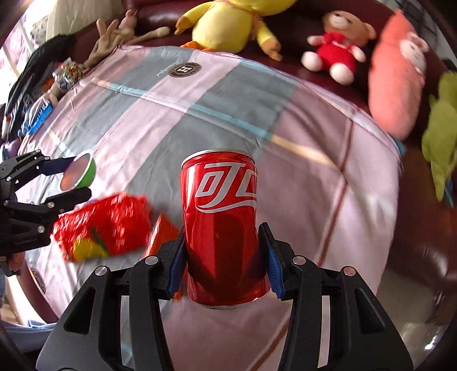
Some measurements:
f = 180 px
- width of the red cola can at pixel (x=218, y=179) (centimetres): 4.0
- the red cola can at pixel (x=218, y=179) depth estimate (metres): 0.093
